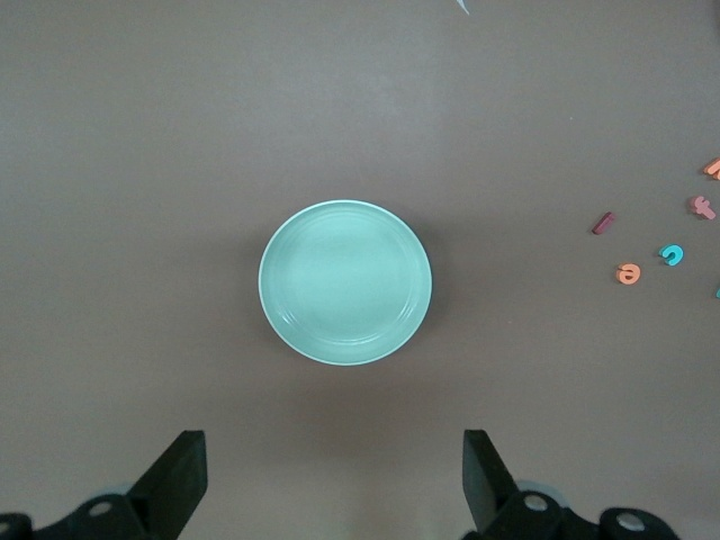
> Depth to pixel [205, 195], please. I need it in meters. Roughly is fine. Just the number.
0.49
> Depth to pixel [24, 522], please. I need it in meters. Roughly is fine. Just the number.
0.10
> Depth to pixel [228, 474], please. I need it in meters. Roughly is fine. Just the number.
0.59
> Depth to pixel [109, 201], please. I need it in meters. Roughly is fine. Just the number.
0.49
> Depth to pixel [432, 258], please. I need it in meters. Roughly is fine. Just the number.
0.52
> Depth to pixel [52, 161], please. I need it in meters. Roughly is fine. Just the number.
0.48
